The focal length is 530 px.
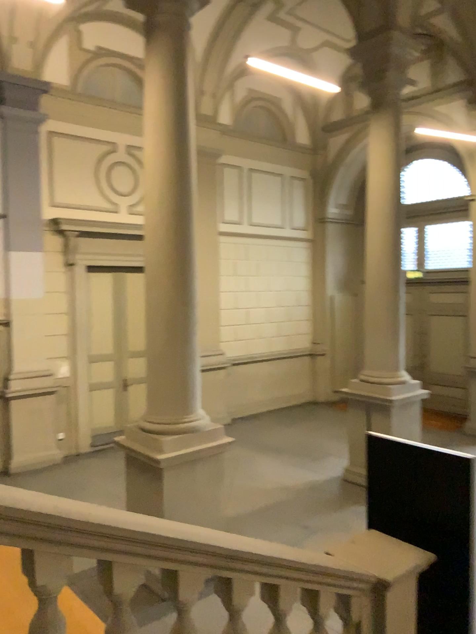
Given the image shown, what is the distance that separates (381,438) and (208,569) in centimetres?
174

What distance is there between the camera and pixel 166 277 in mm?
4965

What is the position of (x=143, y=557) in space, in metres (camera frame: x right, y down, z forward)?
(-0.34, 0.88, 1.92)

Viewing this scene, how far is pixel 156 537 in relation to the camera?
1.91 meters

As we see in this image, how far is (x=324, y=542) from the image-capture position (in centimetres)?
322

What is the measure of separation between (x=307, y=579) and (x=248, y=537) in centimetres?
36

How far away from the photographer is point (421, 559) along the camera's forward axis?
2992 millimetres

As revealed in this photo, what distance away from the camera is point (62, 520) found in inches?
66.8

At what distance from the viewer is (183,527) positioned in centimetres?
205

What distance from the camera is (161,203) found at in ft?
16.4

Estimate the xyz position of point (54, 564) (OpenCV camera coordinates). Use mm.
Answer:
(-603, 816, 1733)

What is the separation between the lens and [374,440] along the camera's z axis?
139 inches

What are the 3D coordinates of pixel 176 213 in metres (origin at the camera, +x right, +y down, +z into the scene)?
(-0.59, -0.96, 4.98)

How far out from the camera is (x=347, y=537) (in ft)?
10.7
